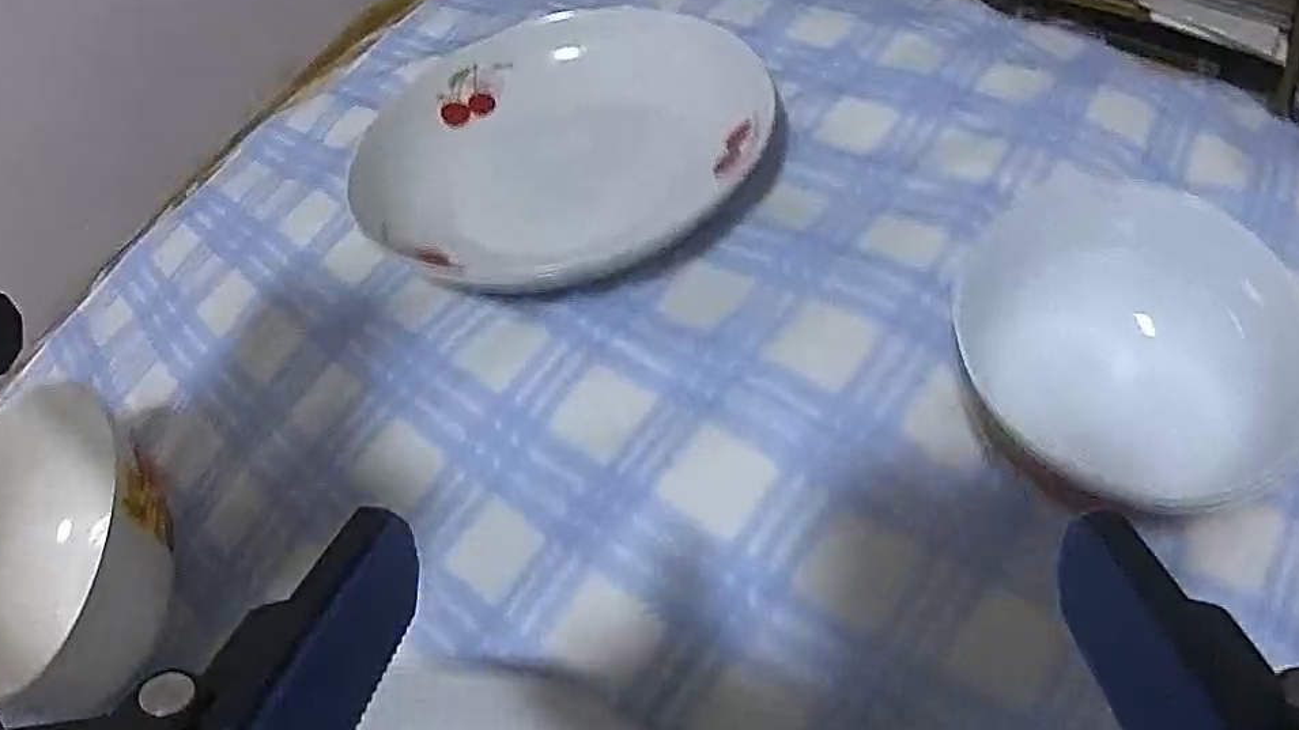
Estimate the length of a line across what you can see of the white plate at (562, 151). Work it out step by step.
Actual size ≈ 18.6 cm
Edge pixels: (364, 233), (767, 69)
Size in the image = sqrt((767 - 364)^2 + (233 - 69)^2) = 435 px
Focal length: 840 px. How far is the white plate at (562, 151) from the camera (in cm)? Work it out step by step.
Depth = focal length * actual size / size in the image = 840 * 18.6 / 435 = 35.9 cm
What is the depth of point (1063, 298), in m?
0.256
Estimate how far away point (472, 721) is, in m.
0.198
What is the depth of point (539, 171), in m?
0.365
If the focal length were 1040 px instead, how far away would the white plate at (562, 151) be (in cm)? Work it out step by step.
Depth = focal length * actual size / size in the image = 1040 * 18.6 / 435 = 44.5 cm
